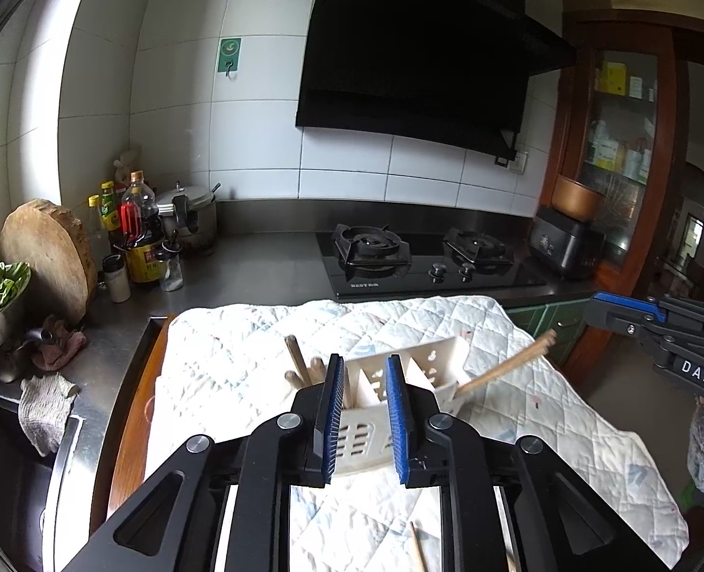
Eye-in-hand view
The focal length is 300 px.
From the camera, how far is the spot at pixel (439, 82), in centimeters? 84.1
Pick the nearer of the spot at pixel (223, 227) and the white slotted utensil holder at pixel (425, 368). white slotted utensil holder at pixel (425, 368)
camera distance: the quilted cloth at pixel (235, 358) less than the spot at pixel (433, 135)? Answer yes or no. yes
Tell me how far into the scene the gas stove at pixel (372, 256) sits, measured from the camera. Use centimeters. 88.1
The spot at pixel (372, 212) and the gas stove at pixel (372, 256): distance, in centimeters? 30.0
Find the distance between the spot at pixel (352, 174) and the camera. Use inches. 41.2
